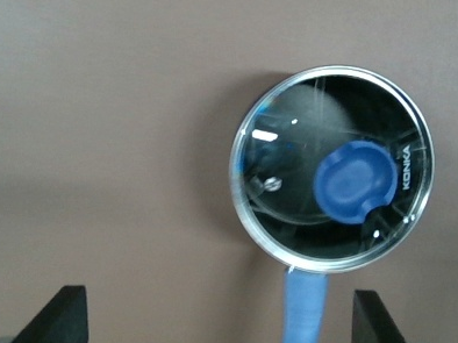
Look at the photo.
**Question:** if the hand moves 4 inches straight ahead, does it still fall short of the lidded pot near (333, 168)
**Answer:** Yes

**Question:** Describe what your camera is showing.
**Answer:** A glass-lidded pan with a blue knob and a blue handle sits on a plain brownish-grey surface, with two dark gripper fingers showing at the bottom edge.

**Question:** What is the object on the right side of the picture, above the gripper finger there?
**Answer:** It is a pot or pan with a clear glass lid and a blue handle.

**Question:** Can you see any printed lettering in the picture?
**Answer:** Yes, it reads KONKA.

